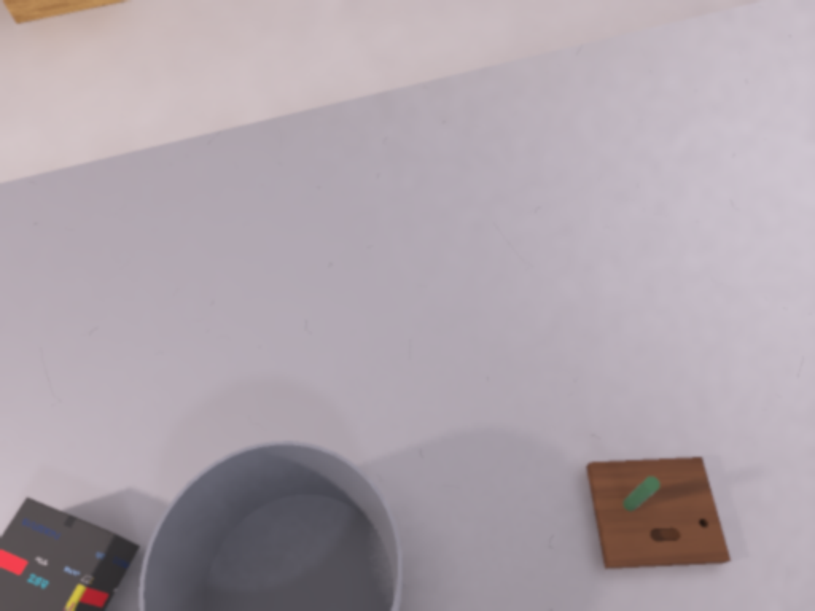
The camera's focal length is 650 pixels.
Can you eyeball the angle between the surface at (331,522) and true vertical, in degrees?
90°.

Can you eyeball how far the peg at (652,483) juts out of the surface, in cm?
4 cm.

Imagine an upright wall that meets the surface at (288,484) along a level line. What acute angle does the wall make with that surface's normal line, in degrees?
83°.

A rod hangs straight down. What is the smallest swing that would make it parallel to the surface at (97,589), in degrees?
0°.

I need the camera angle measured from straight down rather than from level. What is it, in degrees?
31°.

